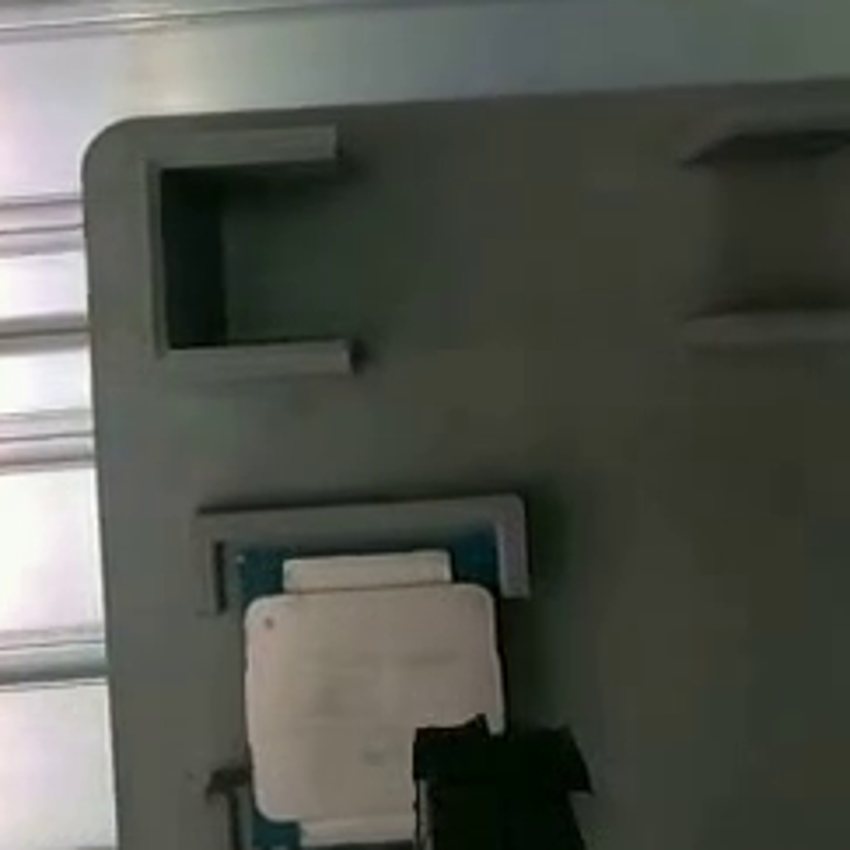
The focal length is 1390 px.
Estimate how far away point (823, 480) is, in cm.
25.2
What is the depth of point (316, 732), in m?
0.23
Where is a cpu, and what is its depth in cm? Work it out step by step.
Pixel: (362, 676)
Edge pixels: (247, 710), (502, 690)
Size in the image = √((502 − 247)² + (710 − 690)²) = 256 px
Actual size ≈ 4.3 cm
Depth = focal length × actual size / size in the image = 1390 × 4.3 / 256 = 23.3 cm
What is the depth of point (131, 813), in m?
0.25
